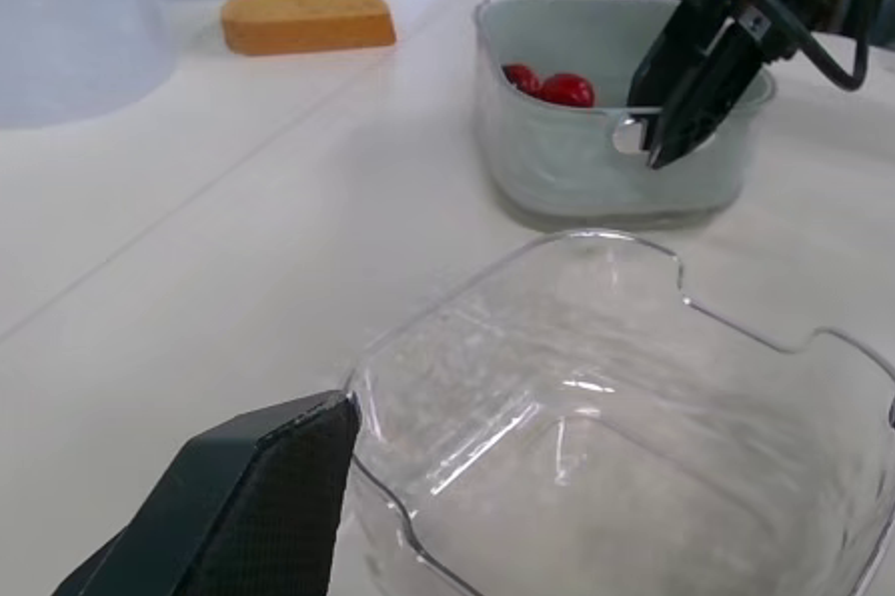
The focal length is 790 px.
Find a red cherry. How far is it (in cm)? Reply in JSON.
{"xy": [565, 87], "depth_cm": 44.8}
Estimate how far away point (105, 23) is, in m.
0.446
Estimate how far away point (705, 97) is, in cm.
35.3
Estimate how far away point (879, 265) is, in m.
0.438
